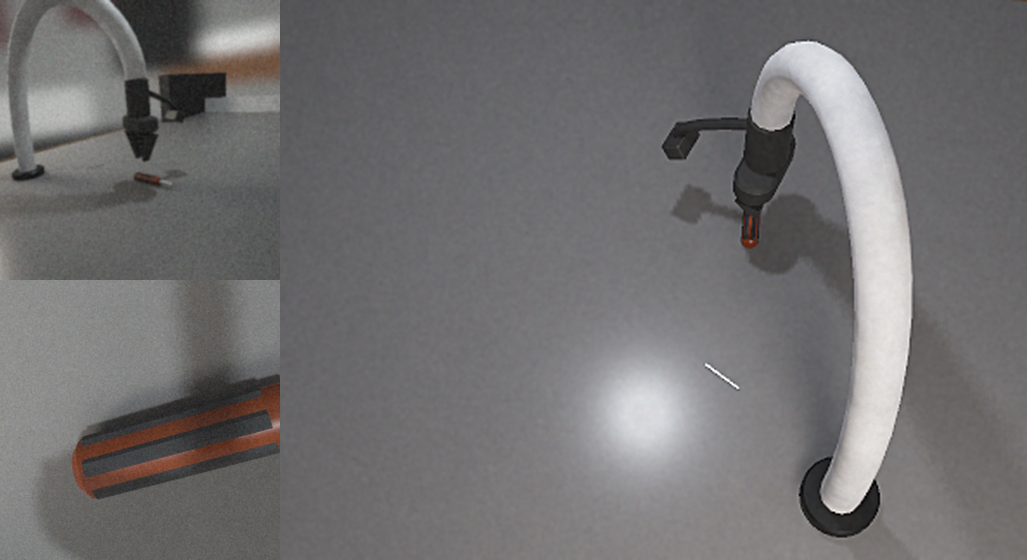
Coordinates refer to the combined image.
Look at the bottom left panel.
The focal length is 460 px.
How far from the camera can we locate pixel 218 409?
0.143 meters

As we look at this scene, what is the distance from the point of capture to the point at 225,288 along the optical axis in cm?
13.4

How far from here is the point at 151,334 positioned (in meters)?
0.143

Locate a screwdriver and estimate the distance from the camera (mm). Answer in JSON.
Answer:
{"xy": [218, 433], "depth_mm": 139}

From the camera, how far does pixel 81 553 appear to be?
0.203 metres

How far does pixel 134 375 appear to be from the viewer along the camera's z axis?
15.2 cm

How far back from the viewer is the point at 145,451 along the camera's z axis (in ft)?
0.474

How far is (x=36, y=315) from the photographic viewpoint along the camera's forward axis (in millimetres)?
140

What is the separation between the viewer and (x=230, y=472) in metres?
0.175
